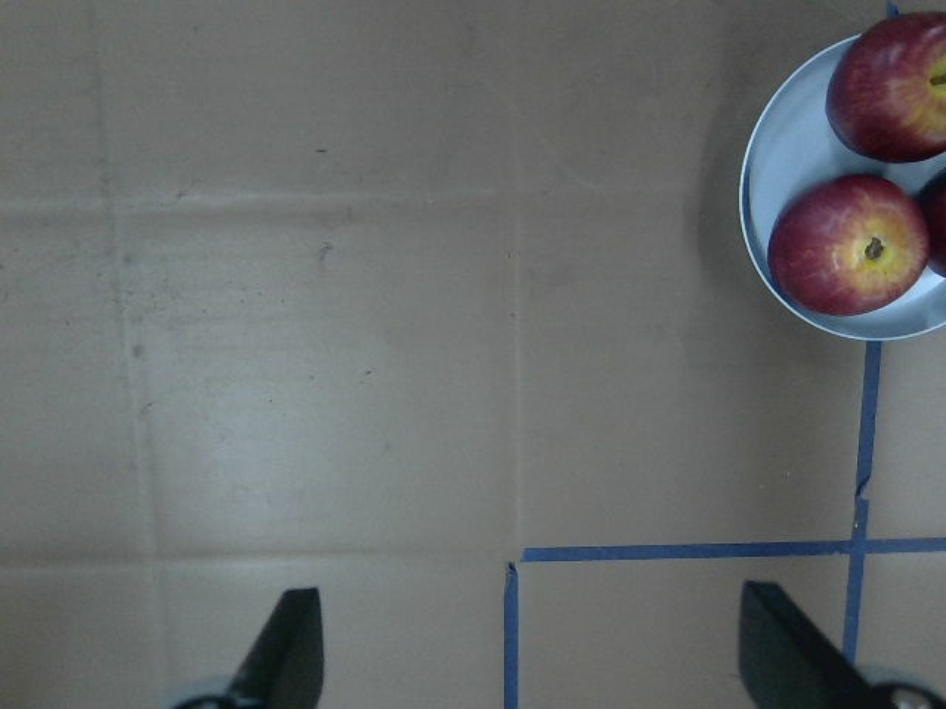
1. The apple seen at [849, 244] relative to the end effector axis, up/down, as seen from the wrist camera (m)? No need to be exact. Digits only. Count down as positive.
-0.10
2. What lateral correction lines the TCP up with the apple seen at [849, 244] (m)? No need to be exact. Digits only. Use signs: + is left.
-0.18
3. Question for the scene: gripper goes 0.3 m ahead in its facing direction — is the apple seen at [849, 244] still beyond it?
No
